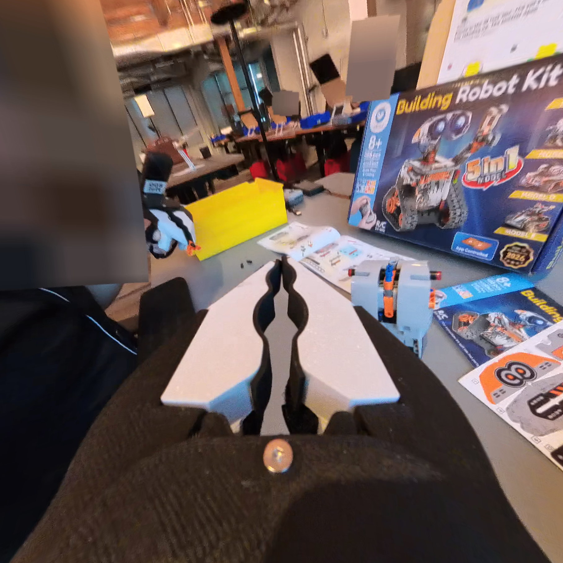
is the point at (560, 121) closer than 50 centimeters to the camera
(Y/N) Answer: Y
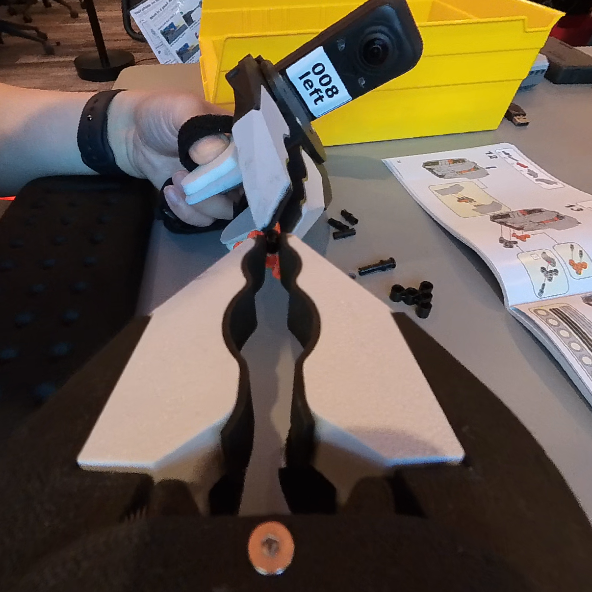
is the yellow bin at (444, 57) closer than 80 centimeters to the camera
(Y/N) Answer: Y
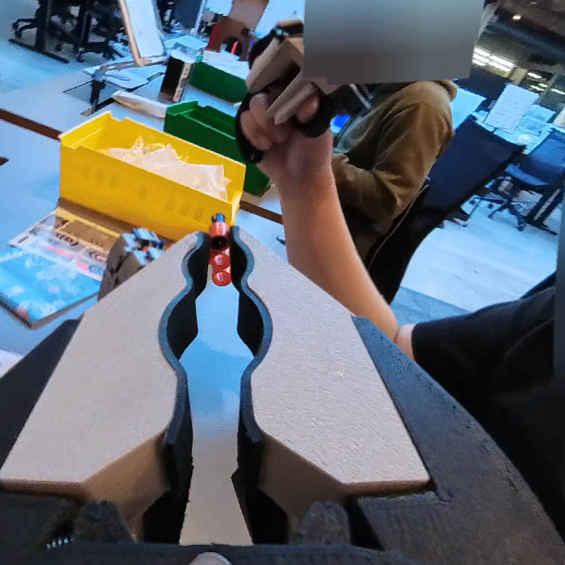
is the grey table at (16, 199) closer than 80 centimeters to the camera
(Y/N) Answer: Y
